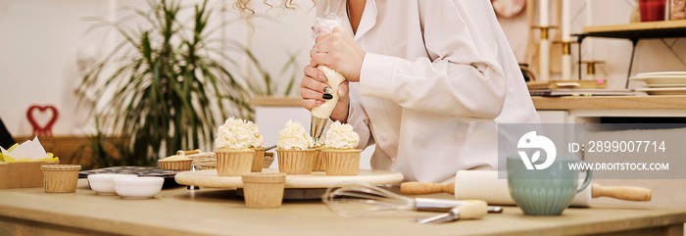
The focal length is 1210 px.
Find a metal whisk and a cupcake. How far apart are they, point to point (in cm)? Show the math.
Metal whisk: pixel (382, 203), depth ≈ 176.3 cm
Cupcake: pixel (233, 148), depth ≈ 194.9 cm
Difference in the image plane ≈ 24.5 cm
Depth difference = 194.9 - 176.3 = 18.6 cm
Straight-line distance = sqrt(difference in the image plane^2 + depth difference^2) = sqrt(24.5^2 + 18.6^2) = 30.8 cm
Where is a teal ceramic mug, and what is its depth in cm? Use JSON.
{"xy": [544, 185], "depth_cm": 169.8}
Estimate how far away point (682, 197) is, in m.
2.422
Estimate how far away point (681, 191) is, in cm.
243.2
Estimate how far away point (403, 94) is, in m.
2.034
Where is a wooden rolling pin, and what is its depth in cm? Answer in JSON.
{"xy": [594, 190], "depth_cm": 181.4}
